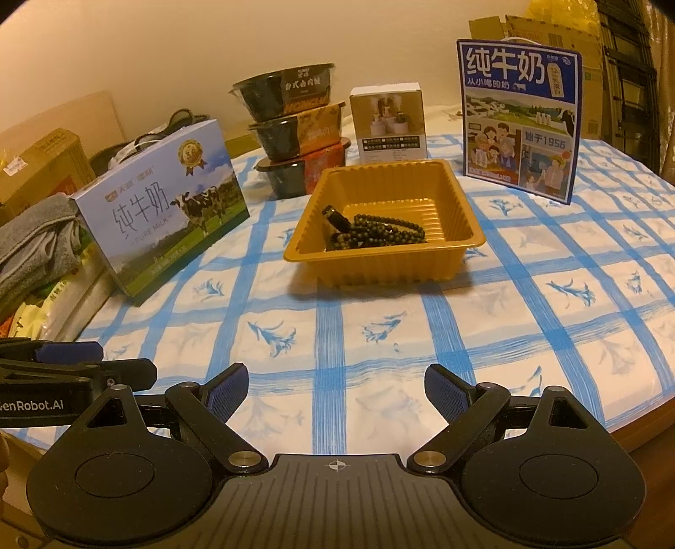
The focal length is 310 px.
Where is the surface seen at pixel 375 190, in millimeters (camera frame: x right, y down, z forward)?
(64, -169, 504)

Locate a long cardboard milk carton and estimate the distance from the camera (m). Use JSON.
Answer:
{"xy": [165, 211], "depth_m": 0.420}

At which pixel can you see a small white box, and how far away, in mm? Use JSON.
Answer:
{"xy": [388, 123], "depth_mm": 505}

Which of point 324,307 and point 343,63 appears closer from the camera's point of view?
point 324,307

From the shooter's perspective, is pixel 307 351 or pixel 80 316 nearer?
pixel 307 351

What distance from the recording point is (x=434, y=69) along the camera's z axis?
103.1 centimetres

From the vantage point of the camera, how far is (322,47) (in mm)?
979

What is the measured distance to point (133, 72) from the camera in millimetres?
938

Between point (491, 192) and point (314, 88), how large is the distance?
0.368 meters

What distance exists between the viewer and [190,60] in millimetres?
953

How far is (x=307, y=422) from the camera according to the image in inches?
9.42

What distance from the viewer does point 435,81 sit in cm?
106.8

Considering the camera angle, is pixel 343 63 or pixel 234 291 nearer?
pixel 234 291

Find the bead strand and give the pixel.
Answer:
[380,230]

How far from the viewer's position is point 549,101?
348 mm

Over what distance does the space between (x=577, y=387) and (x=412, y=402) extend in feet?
0.492

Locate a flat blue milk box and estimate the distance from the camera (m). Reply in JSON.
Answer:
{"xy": [521, 123], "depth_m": 0.409}

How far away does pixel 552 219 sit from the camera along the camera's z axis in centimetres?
40.1

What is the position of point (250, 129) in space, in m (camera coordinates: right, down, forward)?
(-0.157, -0.295, 0.506)

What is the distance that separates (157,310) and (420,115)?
0.533 metres

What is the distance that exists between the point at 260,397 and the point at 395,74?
1303 mm
